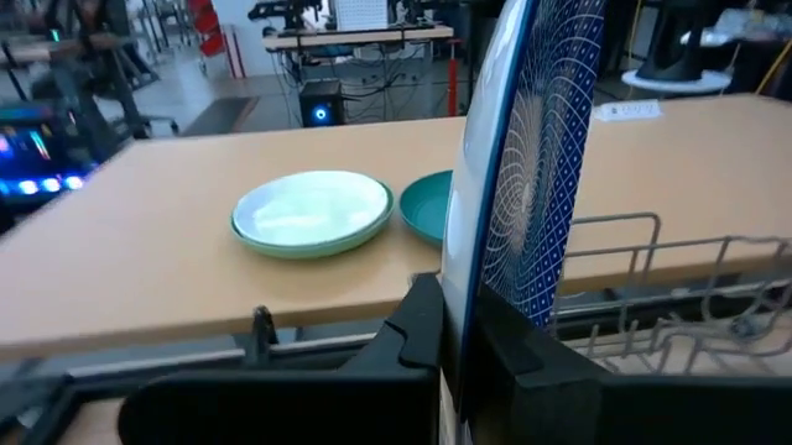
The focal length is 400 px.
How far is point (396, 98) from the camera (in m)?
3.117
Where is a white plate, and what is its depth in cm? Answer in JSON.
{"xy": [309, 209], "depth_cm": 60.6}
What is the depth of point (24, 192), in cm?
200.3
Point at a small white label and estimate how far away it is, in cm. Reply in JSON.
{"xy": [631, 110], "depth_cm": 109.0}
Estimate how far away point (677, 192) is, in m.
0.687
